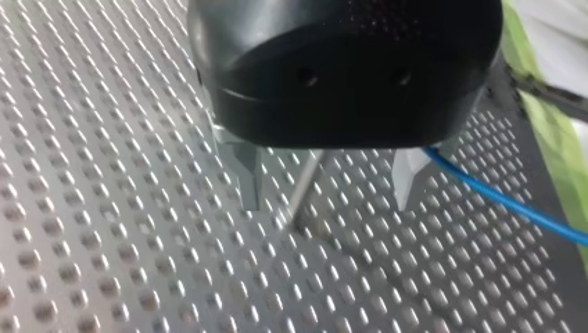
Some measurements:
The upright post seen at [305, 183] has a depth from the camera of 24 cm.
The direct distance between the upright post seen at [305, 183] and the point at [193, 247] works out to 7 cm.
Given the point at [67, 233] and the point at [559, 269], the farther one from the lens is the point at [559, 269].
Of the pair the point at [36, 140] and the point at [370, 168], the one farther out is the point at [370, 168].
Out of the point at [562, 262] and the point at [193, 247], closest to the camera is the point at [193, 247].
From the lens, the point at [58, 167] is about 24 cm away.
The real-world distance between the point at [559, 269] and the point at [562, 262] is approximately 1 cm.
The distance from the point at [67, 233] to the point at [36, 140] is 7 cm.
